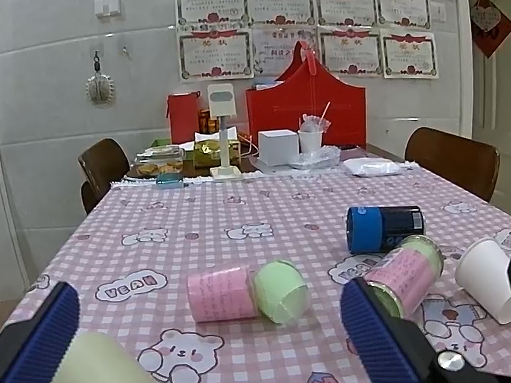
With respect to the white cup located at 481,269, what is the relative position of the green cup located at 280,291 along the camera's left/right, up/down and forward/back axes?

left: 23.3 centimetres; down: 1.1 centimetres; forward: 3.1 centimetres

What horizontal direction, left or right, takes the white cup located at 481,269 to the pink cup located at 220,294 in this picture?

left

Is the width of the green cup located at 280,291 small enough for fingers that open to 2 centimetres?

nope

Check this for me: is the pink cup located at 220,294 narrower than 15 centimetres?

yep

